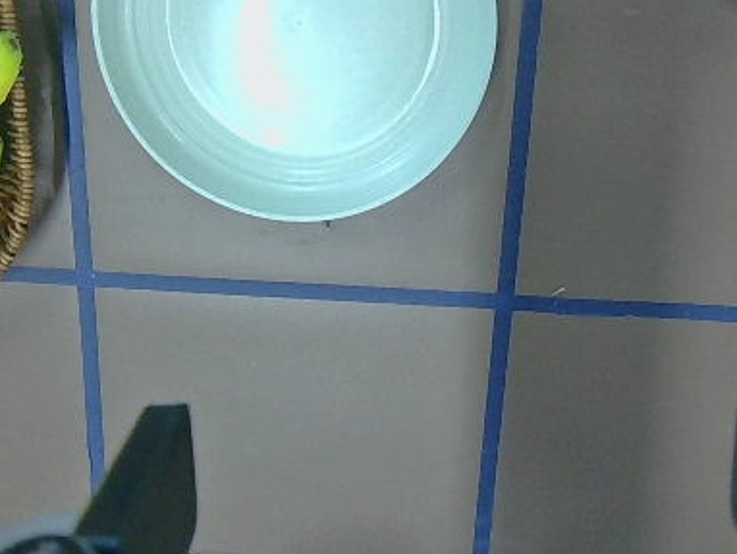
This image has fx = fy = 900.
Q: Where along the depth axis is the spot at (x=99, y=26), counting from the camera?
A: about 43.5 cm
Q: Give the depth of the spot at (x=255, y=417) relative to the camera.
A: about 54.8 cm
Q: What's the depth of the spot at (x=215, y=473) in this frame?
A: about 56.5 cm
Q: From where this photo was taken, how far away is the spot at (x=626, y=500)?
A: about 55.2 cm
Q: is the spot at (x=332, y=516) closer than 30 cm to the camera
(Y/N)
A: N
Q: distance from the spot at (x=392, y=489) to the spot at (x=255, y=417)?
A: about 9.4 cm
